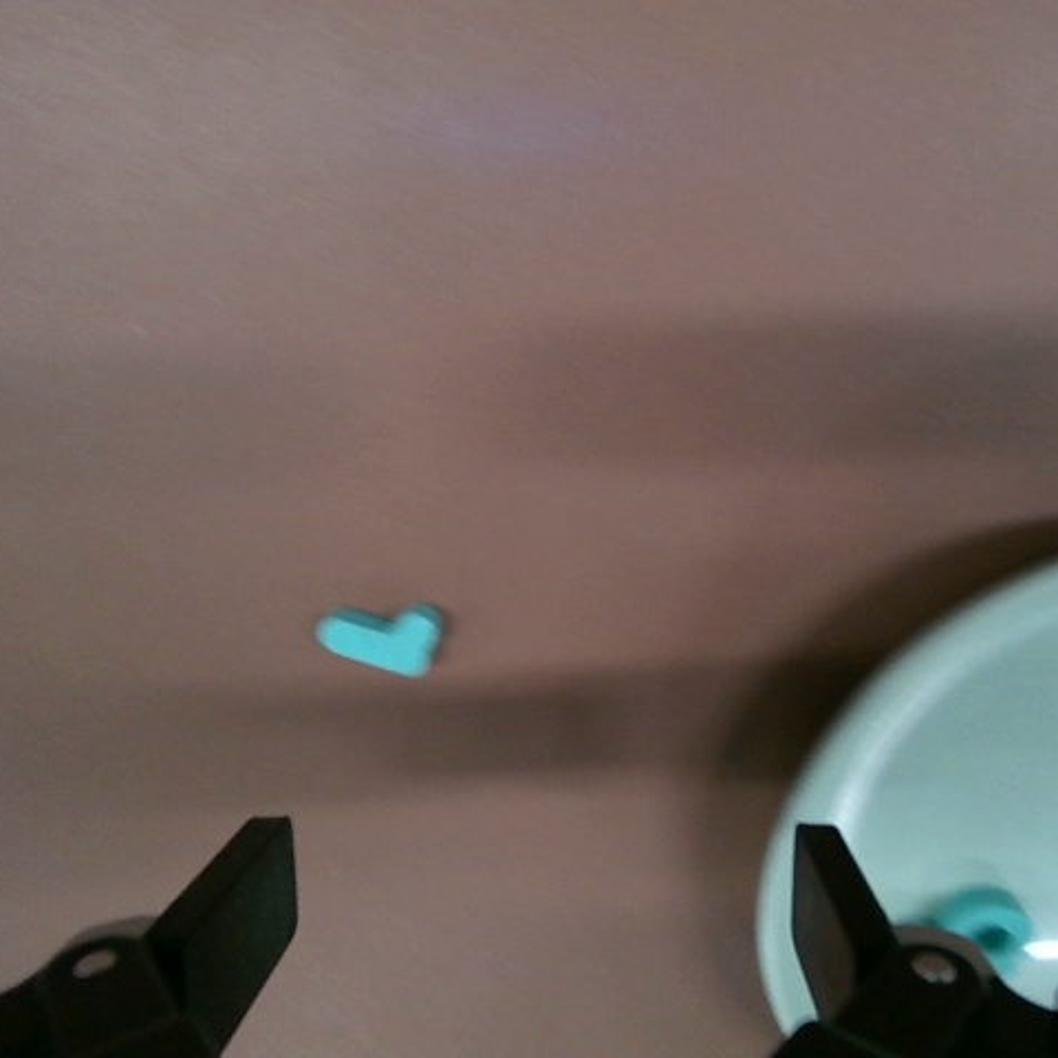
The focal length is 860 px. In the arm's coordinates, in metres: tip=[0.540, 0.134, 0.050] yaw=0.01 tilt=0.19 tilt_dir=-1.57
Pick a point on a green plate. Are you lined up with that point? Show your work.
Green plate: at (1041, 726)
Spot straight below the gripper: (562, 704)
Error right in the image: about 0.121 m
Error up in the image: about -0.006 m
Image right, in the arm's axes = (cos(yaw), sin(yaw)) = (cos(0.01), sin(0.01)) = (1.000, 0.010)
Image up, in the arm's axes = (-sin(yaw), cos(yaw)) = (-0.010, 1.000)
Move = error right * image right + error up * image up = 0.121 * (1.000, 0.010) + (-0.006) * (-0.010, 1.000) = (0.121, -0.005) m
Target = tip + move = (0.540, 0.134) + (0.121, -0.005) = (0.661, 0.129) m
Distance to move = sqrt(0.121^2 + (-0.005)^2) = 0.121 m
Lined up (within 0.02 m)? 0.121 >= 0.02, so no
